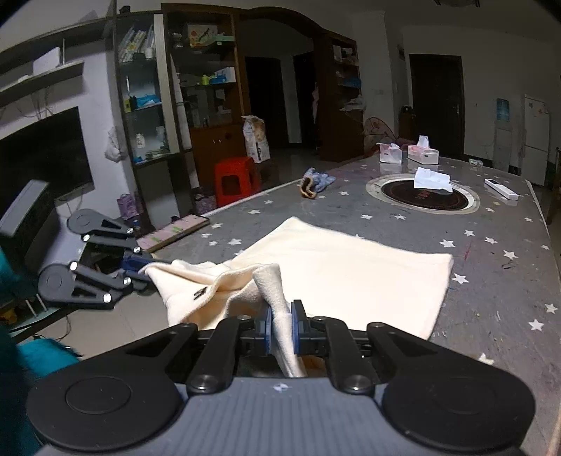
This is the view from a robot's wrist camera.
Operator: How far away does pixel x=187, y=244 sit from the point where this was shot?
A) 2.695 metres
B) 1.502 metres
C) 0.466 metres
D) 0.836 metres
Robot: C
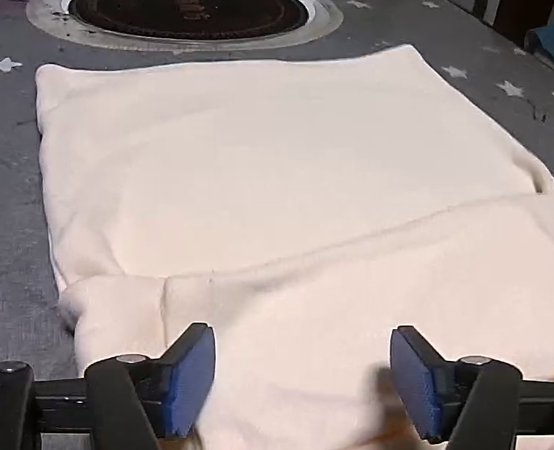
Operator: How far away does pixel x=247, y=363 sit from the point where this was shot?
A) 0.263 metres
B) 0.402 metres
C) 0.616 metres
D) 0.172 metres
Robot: D
